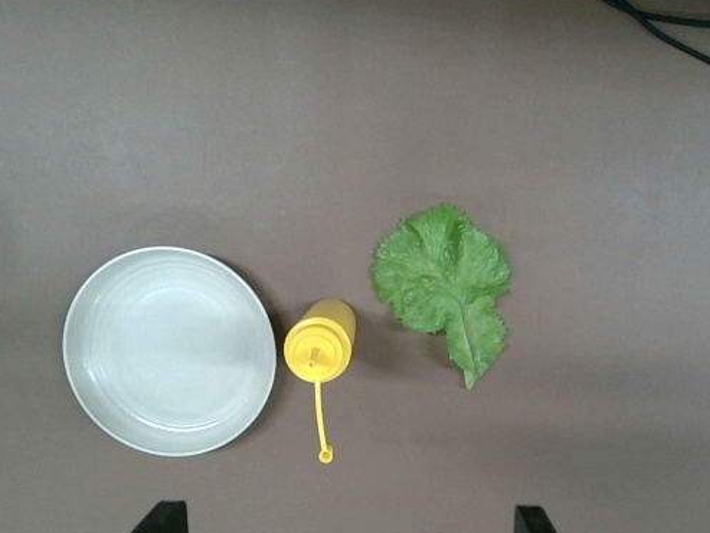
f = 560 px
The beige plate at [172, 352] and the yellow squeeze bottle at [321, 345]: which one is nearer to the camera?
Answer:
yellow squeeze bottle
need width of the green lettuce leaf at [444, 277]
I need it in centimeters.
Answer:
14.4
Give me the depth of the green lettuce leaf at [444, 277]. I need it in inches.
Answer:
20.2
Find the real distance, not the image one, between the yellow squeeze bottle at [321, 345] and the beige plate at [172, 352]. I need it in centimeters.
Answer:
22.3
